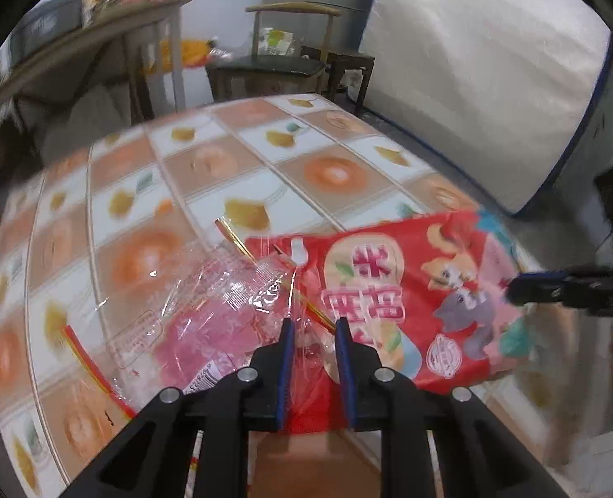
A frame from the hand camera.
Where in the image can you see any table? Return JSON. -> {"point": [228, 170]}
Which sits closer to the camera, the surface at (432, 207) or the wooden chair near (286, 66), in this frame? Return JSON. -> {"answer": "surface at (432, 207)"}
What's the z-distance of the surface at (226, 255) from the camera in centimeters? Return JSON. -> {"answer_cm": 18.0}
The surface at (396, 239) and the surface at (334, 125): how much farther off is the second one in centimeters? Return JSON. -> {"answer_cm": 13.6}
